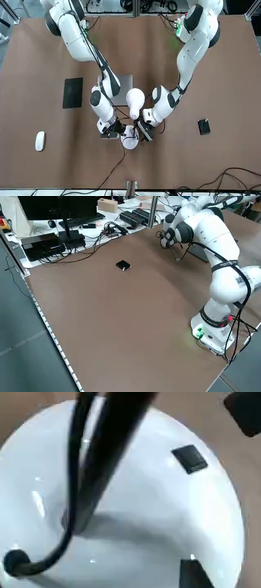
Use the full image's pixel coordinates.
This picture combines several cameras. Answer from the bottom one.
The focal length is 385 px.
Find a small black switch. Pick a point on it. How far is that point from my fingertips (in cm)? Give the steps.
Where the fingertips would meet: pixel (72, 565), depth ≈ 15.6 cm
Small black switch: pixel (190, 457), depth ≈ 22.2 cm
Forward = object depth - fingertip depth = 22.2 - 15.6 = 6.6 cm
Right of the fingertips ≈ 6.5 cm
Down from the fingertips ≈ -4.1 cm
Straight-line distance = √(forward² + right² + down²) = √(6.6² + 6.5² + (-4.1)²) = 10.1 cm
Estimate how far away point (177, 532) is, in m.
0.200
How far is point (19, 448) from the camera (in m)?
0.206
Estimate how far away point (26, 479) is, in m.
0.198
